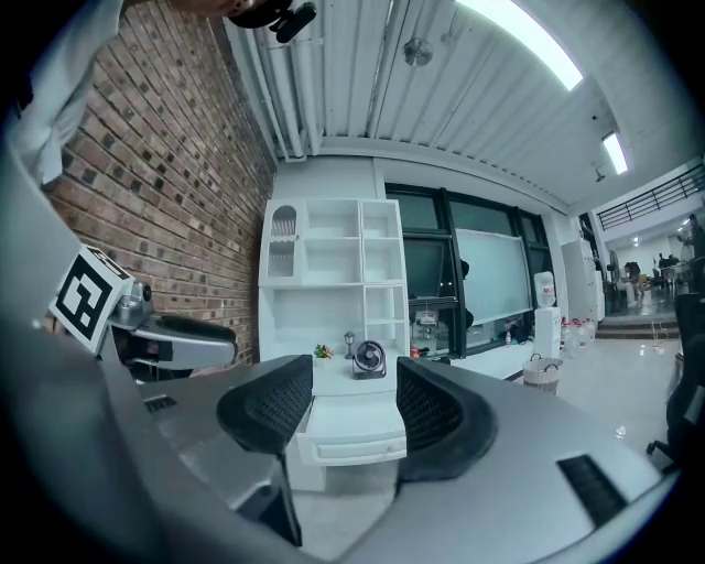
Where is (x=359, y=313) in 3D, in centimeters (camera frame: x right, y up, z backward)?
(4.5, -30.5, -135.3)

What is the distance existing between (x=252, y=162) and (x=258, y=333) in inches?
53.34

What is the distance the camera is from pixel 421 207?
6.694 feet

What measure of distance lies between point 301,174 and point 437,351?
8.487 ft

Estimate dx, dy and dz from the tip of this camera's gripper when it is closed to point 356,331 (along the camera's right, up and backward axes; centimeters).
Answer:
(2.5, -39.5, -122.0)

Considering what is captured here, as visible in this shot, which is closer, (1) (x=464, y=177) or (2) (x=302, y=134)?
(2) (x=302, y=134)

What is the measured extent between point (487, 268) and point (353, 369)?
2.244 metres

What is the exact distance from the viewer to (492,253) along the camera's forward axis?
1998 millimetres

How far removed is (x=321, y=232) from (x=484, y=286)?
2138 millimetres

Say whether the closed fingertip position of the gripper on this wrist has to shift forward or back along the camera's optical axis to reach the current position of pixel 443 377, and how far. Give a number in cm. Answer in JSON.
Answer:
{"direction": "back", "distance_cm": 4.6}

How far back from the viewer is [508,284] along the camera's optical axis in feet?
6.385

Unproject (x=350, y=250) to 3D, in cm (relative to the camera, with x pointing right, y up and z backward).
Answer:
(-2.8, 21.4, -136.6)

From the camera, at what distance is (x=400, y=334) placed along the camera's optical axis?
115.0 centimetres

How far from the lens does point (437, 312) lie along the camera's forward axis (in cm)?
189.5

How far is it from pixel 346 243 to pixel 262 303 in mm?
732

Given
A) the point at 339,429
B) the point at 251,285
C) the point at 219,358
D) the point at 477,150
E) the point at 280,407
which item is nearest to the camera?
the point at 280,407

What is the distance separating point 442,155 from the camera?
164.4 cm

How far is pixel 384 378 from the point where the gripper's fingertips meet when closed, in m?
0.817

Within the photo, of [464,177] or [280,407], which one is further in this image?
[464,177]

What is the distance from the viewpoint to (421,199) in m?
2.060

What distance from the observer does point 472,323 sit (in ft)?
5.638

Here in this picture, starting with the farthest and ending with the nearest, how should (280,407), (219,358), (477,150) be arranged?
(477,150), (219,358), (280,407)

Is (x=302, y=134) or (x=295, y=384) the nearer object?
(x=295, y=384)

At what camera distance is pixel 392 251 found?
129.6cm

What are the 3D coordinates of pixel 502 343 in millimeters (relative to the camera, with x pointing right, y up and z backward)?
(2059, -926, -1766)

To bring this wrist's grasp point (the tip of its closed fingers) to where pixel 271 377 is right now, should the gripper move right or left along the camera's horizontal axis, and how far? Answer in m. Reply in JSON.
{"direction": "left", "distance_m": 0.030}

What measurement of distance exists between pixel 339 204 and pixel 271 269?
27.48 inches
